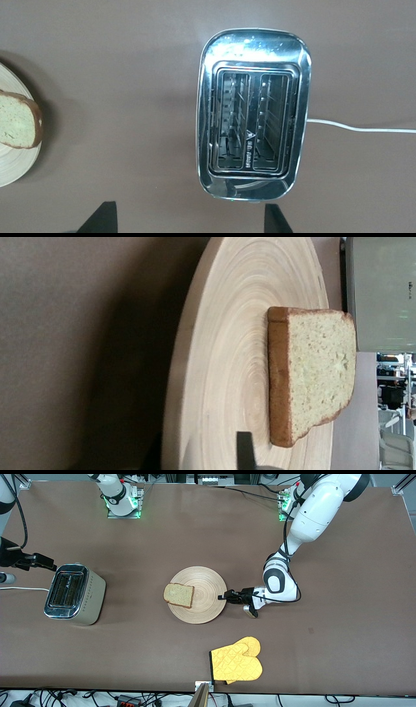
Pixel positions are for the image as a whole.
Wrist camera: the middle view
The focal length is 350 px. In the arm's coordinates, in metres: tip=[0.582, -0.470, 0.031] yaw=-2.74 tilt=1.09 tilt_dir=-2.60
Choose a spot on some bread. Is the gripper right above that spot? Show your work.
Bread: at (310, 371)
Where the gripper would land: (202, 451)
Error right in the image ≈ 0.143 m
Error up in the image ≈ 0.023 m
Image right, in the arm's axes = (cos(yaw), sin(yaw)) = (cos(-2.74), sin(-2.74)) = (-0.920, -0.391)
Image up, in the arm's axes = (-sin(yaw), cos(yaw)) = (0.391, -0.920)
Move = error right × image right + error up × image up = 0.143 × (-0.920, -0.391) + 0.023 × (0.391, -0.920) = (-0.123, -0.077) m
Goal = tip + move = (0.582, -0.470) + (-0.123, -0.077) = (0.459, -0.547) m
Length of the move = √((-0.123)² + (-0.077)²) = 0.145 m
Lined up (within 0.02 m)? 0.145 ≥ 0.02, so no
